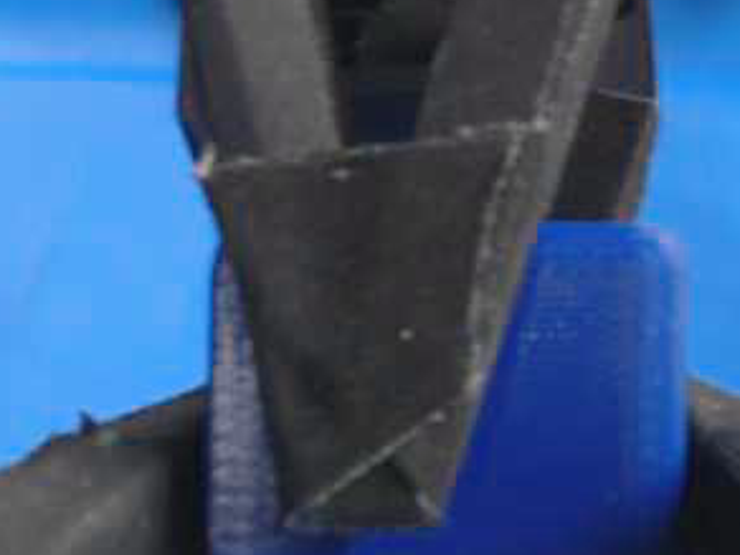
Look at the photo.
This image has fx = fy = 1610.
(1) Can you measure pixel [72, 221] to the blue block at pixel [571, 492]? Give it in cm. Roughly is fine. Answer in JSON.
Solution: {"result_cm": 42}
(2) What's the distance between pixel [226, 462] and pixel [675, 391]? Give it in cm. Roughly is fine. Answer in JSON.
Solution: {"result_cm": 4}
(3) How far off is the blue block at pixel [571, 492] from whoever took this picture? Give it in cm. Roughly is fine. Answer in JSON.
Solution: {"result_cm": 14}
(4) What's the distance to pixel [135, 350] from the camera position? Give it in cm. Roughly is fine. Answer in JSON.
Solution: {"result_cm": 50}
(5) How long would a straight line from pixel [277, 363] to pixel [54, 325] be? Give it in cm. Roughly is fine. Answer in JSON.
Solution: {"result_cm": 40}
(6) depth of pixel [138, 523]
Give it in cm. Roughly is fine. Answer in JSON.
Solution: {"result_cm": 12}
